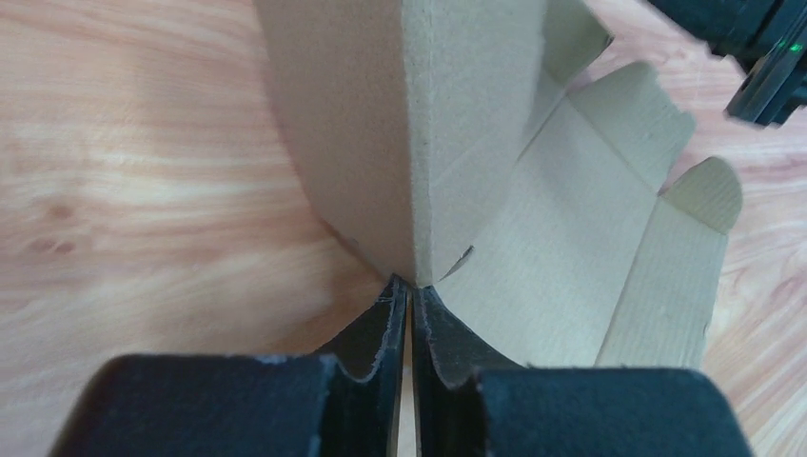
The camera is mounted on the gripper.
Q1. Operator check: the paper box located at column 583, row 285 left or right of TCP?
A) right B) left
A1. A

